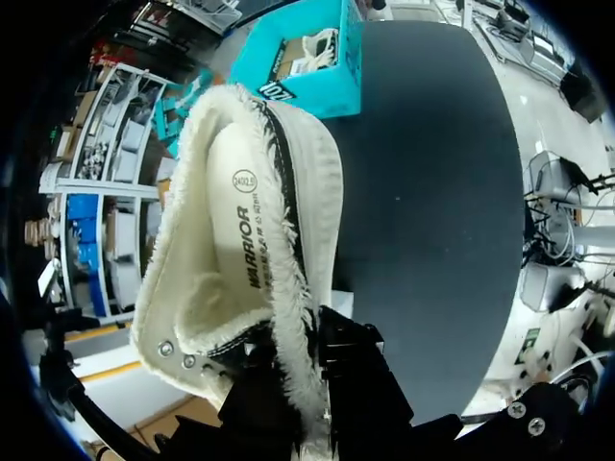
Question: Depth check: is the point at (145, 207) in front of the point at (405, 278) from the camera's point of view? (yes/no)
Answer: no

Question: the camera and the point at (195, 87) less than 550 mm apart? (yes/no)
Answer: no

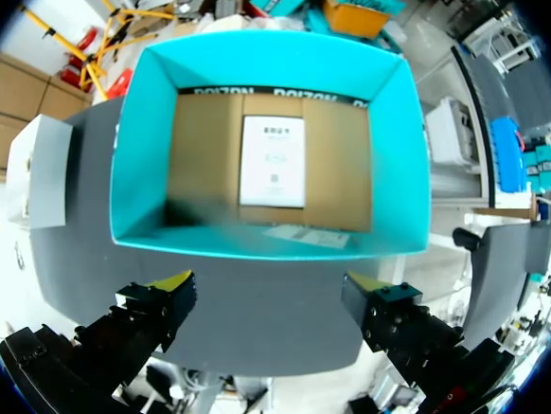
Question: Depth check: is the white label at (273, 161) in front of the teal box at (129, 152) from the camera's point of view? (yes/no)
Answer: no

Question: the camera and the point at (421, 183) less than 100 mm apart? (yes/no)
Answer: no

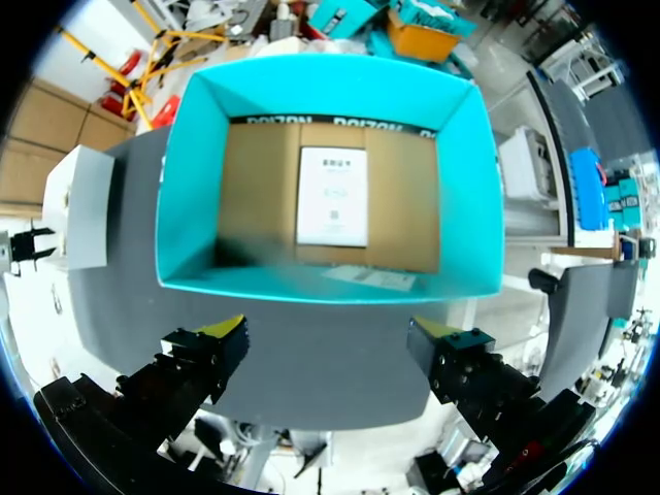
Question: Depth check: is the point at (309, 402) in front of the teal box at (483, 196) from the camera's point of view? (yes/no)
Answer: no

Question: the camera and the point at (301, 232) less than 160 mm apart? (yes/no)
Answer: no

